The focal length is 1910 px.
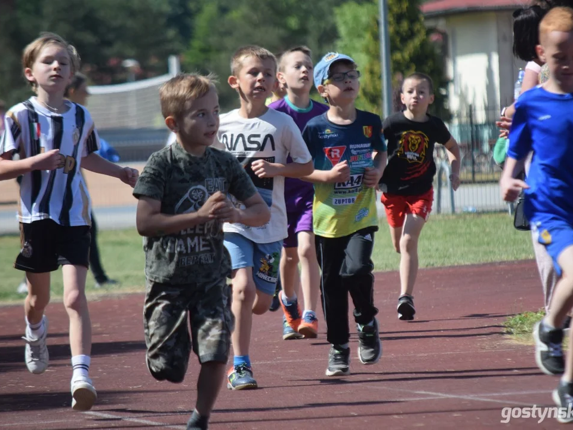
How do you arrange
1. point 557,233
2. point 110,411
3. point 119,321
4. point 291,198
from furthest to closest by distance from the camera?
point 119,321 > point 291,198 > point 110,411 > point 557,233

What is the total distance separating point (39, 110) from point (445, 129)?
6135 millimetres

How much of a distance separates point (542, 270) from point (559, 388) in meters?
2.65

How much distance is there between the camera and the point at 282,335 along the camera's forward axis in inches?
617

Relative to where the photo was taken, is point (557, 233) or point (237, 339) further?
point (237, 339)

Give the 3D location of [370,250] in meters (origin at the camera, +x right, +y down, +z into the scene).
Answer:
(0.54, 0.23, 12.25)

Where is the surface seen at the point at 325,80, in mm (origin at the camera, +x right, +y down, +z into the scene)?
(260, -890, 12655)

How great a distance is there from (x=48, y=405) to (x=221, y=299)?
2553mm

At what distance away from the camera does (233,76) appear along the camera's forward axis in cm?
1263

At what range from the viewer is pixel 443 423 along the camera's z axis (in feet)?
30.1

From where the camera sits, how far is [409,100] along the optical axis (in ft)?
55.3

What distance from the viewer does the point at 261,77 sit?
39.7ft

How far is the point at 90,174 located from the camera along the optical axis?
251ft

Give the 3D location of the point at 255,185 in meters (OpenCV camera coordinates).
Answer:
(-0.19, -0.19, 12.02)

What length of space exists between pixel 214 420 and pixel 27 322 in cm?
254

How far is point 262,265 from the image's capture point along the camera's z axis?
11930 millimetres

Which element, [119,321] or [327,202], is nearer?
[327,202]

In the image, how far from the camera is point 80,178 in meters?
11.8

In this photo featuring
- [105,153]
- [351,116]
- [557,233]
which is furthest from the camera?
[105,153]

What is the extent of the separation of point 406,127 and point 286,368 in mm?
4726

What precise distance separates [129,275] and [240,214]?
1749 cm

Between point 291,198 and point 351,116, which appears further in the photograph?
point 291,198

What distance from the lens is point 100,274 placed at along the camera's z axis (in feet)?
79.0
